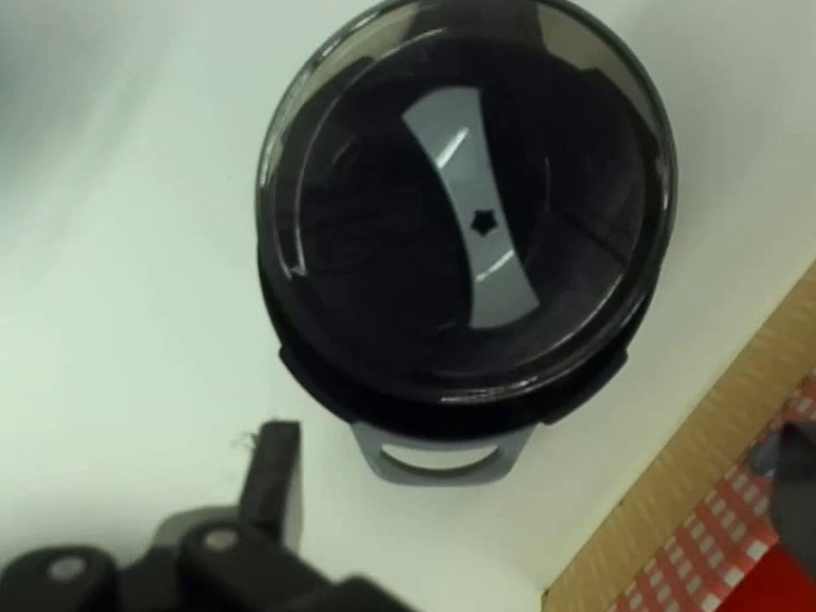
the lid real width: 12.4 centimeters
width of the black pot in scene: 12.5 centimeters
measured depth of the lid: 23.3 centimeters
